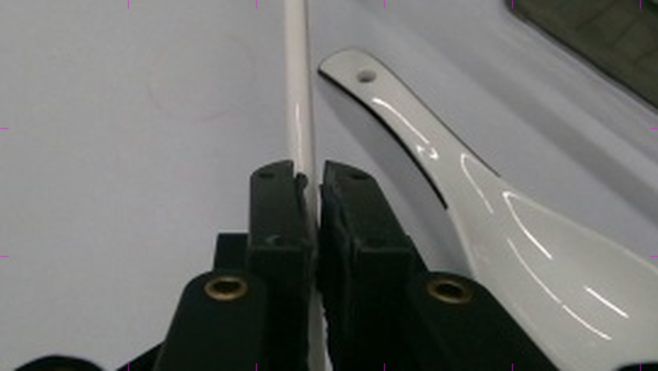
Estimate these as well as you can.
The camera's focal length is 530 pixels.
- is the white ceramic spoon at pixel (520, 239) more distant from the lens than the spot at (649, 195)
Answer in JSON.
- {"estimate": false}
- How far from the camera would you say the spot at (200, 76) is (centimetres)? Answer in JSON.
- {"estimate_cm": 18.3}
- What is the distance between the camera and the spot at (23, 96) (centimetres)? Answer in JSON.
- {"estimate_cm": 18.0}
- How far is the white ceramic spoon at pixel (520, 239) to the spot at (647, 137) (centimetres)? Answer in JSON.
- {"estimate_cm": 6.4}
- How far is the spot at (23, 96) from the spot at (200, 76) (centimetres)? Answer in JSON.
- {"estimate_cm": 6.7}
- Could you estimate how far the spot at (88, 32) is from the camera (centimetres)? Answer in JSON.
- {"estimate_cm": 19.2}
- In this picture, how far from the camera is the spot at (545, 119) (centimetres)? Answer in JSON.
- {"estimate_cm": 17.5}
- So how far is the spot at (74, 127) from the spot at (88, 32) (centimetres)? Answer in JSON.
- {"estimate_cm": 4.3}
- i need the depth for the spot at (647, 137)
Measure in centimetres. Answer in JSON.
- {"estimate_cm": 17.2}
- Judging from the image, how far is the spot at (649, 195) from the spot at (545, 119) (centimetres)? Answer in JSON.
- {"estimate_cm": 3.5}
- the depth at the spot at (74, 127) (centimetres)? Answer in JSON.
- {"estimate_cm": 17.4}
